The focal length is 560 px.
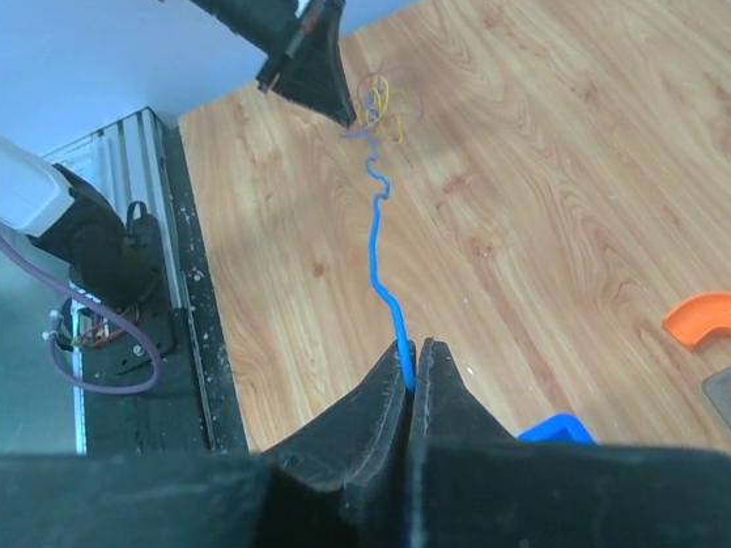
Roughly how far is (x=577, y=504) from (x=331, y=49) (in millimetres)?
546

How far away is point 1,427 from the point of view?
62.3 centimetres

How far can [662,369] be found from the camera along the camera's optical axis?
0.427 m

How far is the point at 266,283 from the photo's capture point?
609 millimetres

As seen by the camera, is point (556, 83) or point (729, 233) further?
point (556, 83)

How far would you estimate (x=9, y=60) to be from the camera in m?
0.742

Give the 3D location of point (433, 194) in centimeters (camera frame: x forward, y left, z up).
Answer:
(59.3, -7.4, 8.4)

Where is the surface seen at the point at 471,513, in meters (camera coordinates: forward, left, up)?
(0.030, -0.006, -0.013)

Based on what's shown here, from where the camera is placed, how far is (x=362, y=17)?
0.795m

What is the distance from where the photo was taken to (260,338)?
0.576 meters

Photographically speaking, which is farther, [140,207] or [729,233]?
[140,207]

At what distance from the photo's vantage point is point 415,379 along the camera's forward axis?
11.3 cm

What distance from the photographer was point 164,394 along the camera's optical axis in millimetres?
577

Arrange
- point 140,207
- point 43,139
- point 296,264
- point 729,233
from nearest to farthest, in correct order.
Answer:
point 729,233
point 296,264
point 140,207
point 43,139

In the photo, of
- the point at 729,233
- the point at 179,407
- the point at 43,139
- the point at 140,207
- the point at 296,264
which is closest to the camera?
the point at 729,233

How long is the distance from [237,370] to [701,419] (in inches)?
16.40

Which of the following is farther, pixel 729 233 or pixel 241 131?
pixel 241 131

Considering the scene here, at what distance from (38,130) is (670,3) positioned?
82.8 cm

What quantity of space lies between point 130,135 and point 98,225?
1.012 feet

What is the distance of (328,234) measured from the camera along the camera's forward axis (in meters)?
0.614

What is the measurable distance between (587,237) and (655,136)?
5.38 inches

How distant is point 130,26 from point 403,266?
48.5 centimetres

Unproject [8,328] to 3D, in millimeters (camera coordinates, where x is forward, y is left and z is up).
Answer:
(697, 408, -64)
